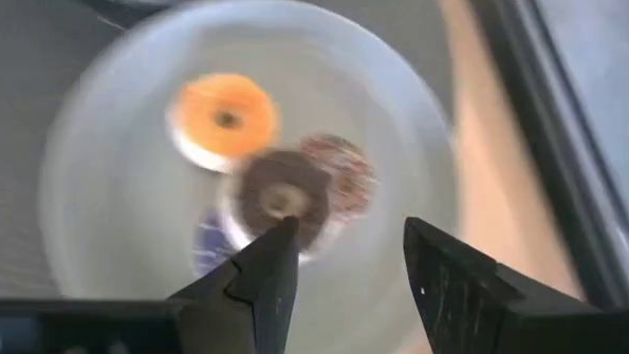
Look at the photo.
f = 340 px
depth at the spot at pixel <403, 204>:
19 cm
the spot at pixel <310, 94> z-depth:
19 cm
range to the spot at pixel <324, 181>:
15 cm
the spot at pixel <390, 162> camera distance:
20 cm
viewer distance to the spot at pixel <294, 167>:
15 cm
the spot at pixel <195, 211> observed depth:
17 cm
